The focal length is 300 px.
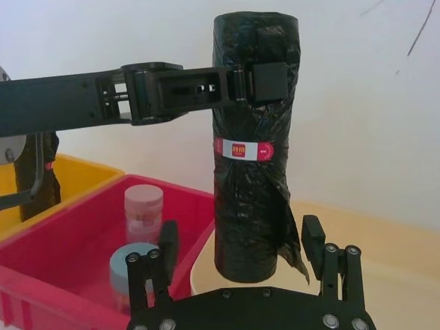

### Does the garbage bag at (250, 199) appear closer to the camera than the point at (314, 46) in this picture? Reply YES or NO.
YES

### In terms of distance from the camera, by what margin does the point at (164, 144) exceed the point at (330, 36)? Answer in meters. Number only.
0.144

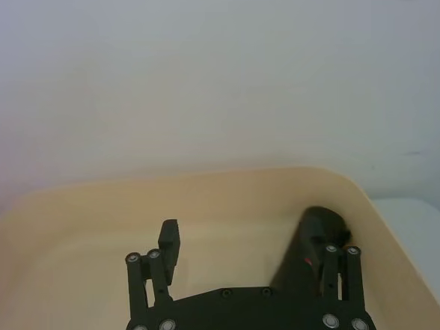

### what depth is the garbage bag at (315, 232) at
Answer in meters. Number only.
0.157

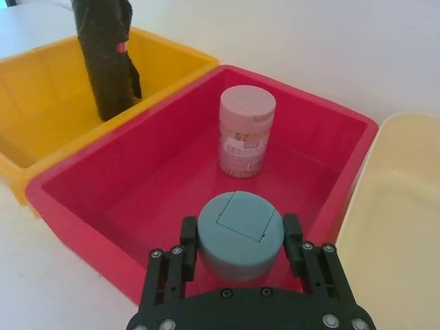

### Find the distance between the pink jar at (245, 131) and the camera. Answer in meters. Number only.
0.253

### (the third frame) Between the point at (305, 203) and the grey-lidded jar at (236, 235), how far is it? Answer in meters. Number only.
0.138

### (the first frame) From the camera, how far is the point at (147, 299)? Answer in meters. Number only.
0.132

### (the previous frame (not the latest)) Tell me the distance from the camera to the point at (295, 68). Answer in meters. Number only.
0.304

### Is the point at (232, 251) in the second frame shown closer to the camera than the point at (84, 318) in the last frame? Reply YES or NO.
NO

